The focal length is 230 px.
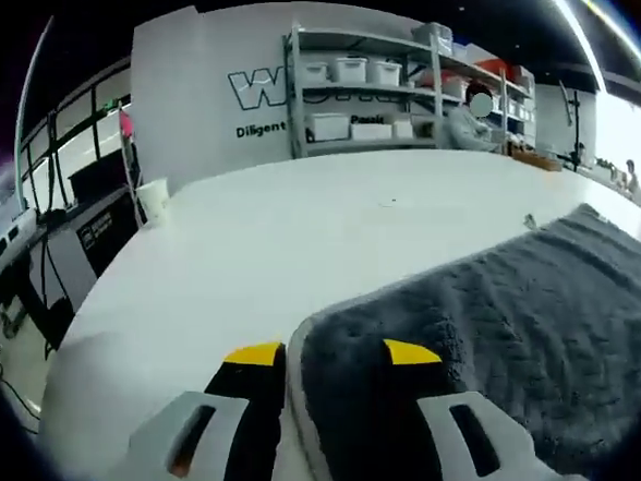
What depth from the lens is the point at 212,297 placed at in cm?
18.7

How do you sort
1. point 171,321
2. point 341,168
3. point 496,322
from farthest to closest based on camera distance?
point 341,168 > point 171,321 > point 496,322

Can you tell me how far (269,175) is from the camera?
2.086 ft

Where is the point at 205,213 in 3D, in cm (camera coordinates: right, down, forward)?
(-21.9, -5.2, 40.0)

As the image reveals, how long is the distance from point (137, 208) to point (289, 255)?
2.425 m

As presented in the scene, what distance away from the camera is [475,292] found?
143 millimetres

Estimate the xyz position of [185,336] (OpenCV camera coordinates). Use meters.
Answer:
(-0.105, 0.074, 0.146)

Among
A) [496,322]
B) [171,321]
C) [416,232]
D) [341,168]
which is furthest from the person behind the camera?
[341,168]

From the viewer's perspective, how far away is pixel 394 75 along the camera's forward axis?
5.628 ft

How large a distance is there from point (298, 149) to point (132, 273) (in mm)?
2316

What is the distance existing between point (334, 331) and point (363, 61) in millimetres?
2179

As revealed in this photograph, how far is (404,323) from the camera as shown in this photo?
13.5 centimetres

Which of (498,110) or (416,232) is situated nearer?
(416,232)

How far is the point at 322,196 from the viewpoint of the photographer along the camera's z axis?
15.83 inches

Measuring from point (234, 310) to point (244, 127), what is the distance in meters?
2.440

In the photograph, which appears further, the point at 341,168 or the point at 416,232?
the point at 341,168

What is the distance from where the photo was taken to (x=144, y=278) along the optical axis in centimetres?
22.0

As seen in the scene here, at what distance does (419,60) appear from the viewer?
210.5cm

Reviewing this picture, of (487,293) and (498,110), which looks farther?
(498,110)

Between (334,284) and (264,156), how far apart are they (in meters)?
2.430

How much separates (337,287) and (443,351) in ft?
0.324

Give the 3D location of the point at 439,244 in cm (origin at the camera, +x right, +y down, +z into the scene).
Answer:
(12.8, 0.5, 22.5)

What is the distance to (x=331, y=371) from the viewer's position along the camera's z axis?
10.0 centimetres
